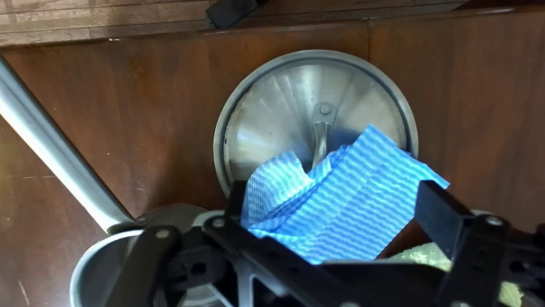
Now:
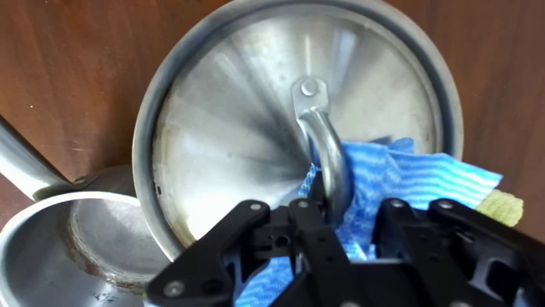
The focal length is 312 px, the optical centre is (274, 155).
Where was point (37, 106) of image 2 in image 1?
[113, 154]
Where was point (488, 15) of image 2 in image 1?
[499, 89]
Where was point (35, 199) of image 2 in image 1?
[110, 234]
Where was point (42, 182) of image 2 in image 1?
[114, 220]
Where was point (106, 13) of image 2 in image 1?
[172, 85]
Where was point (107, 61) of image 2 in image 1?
[169, 120]
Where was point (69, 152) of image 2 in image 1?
[132, 191]
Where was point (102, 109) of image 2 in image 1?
[161, 158]
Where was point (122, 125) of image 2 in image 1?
[176, 171]
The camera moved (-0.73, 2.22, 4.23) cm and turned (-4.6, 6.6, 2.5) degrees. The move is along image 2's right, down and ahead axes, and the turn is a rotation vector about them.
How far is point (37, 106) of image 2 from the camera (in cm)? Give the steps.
Same point in image 1: (113, 154)
Lens distortion: small
With the camera's turn undone = (113, 154) rotated by (4.6, -6.6, -2.5) degrees = (63, 136)
Parallax in y = 136 − 106 = 30 px
Pixels from centre = 136 − 155 = -19 px
Depth = (focal length × move down − pixels from centre × move ahead) ÷ parallax = (312 × 2.22 − (-19) × 4.23) ÷ 30 = (692.64 − (-80.37)) ÷ 30 = 773.01 ÷ 30 = 25.8 cm
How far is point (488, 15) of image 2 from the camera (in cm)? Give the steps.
Same point in image 1: (499, 89)
Lens distortion: small
With the camera's turn undone = (499, 89) rotated by (4.6, -6.6, -2.5) degrees = (449, 59)
Parallax in y = 59 − 15 = 44 px
Pixels from centre = 59 − 155 = -96 px
Depth = (focal length × move down − pixels from centre × move ahead) ÷ parallax = (312 × 2.22 − (-96) × 4.23) ÷ 44 = (692.64 − (-406.08)) ÷ 44 = 1098.72 ÷ 44 = 25.0 cm
